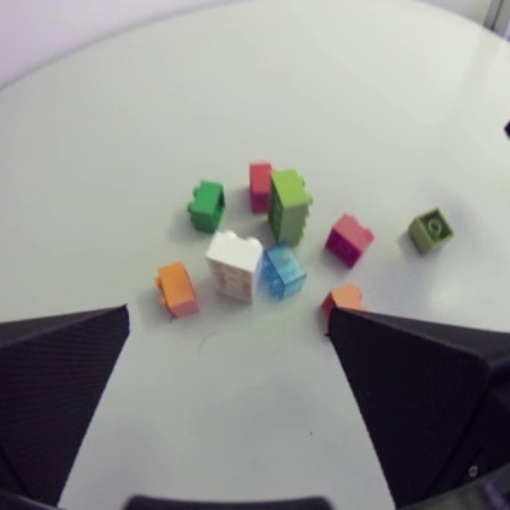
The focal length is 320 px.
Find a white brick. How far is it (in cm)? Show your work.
Location: (234, 265)
Endpoints: (206, 257), (259, 273)
Apparent size = sqrt((259 - 206)^2 + (273 - 257)^2) = 55 px
True size ≈ 3.4 cm
Distance from the camera = focal length * true size / apparent size = 320 * 3.4 / 55 = 19.8 cm
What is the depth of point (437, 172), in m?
0.29
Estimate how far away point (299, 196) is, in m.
0.21
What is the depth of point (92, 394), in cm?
8.3
